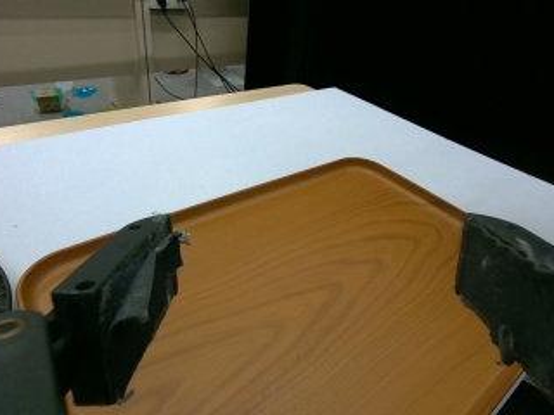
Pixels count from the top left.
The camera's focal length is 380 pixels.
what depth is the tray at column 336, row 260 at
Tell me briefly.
Around 12.3 inches.
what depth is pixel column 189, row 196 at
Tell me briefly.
Around 14.5 inches.
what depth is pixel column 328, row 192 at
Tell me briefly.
Around 15.6 inches.
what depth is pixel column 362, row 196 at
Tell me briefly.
Around 15.7 inches.
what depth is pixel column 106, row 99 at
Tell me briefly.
Around 80.0 inches.
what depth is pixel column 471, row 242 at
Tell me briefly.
Around 3.1 inches.
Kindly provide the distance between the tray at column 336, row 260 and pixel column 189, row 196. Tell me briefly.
About 6.2 inches.
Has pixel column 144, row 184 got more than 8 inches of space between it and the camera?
Yes
